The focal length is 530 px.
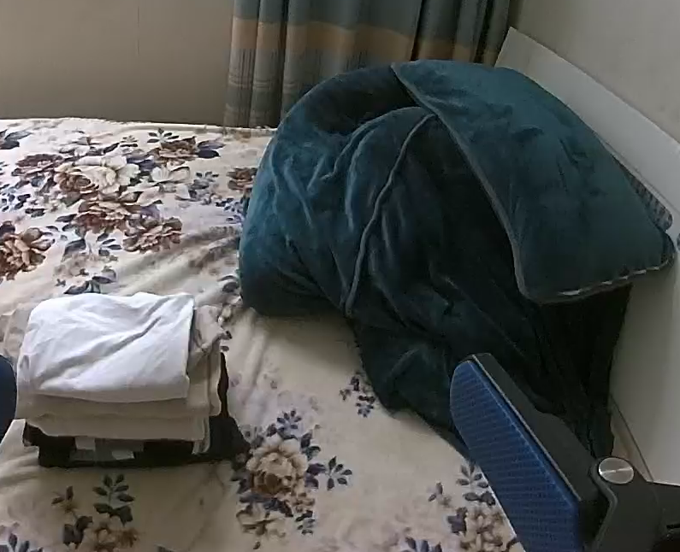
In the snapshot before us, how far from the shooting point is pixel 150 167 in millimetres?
1412

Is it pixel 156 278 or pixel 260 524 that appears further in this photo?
pixel 156 278

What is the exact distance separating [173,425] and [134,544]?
8.08 inches

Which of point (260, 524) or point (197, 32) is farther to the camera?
point (197, 32)

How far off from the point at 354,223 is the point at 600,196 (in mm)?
504

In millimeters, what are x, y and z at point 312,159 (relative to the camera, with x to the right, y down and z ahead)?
(-55, -242, 1082)

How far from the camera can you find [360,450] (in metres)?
0.891

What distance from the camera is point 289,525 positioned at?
76.5 centimetres

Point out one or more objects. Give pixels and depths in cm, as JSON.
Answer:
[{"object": "crumpled teal blanket", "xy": [441, 223], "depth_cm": 101.2}, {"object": "floral bedspread", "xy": [32, 223], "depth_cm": 112.9}]

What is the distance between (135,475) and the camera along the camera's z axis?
2.535 ft

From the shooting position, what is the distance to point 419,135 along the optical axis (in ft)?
3.350

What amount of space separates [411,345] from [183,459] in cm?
45.0

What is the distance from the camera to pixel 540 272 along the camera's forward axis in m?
0.918

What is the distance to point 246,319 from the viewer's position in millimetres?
1069

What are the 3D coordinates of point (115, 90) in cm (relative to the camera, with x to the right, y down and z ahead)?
(-82.2, -68.7, 174.3)

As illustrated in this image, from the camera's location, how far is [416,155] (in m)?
1.022

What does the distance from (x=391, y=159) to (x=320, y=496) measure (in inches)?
24.92

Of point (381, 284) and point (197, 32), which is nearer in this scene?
point (381, 284)
